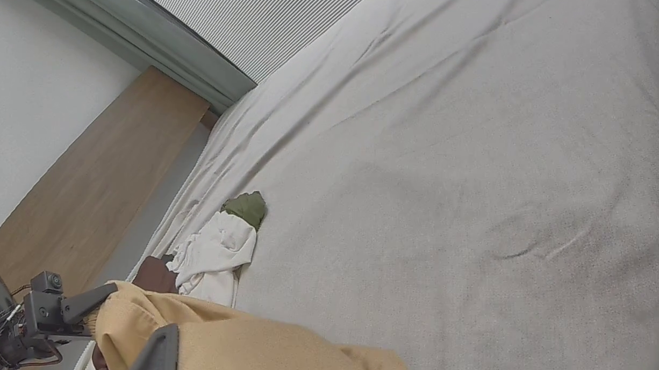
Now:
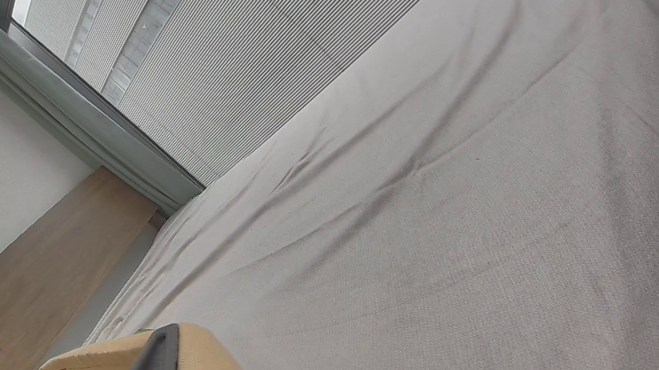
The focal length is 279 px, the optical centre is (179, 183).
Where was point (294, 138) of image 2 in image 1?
[365, 20]
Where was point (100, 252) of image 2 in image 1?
[159, 148]
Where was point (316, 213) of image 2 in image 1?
[415, 65]
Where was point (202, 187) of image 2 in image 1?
[254, 82]
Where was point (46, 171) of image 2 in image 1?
[95, 74]
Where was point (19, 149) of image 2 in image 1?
[64, 55]
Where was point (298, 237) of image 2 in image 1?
[402, 85]
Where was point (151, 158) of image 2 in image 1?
[204, 53]
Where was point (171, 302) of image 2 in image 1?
[261, 169]
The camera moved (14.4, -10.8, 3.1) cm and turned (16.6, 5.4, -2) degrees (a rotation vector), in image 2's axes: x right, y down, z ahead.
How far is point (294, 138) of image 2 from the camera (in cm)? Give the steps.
Match in image 1: (365, 20)
Lens distortion: too large to triangulate
Estimated depth: about 72.5 cm
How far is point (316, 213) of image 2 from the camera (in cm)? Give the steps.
Match in image 1: (415, 65)
Lens distortion: too large to triangulate
Estimated depth: about 37.8 cm
